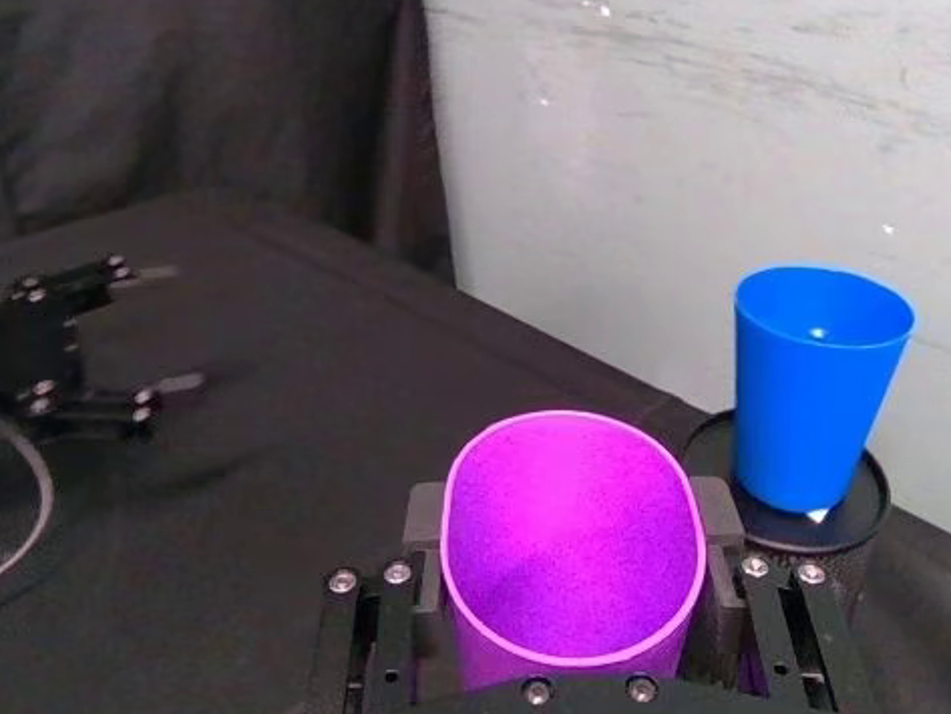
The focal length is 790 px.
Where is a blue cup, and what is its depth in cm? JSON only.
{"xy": [809, 367], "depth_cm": 26.9}
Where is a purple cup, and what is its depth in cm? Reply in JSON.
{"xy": [574, 538], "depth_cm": 17.2}
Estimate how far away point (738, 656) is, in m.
0.137
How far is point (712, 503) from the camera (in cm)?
15.3
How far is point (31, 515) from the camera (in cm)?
43.1
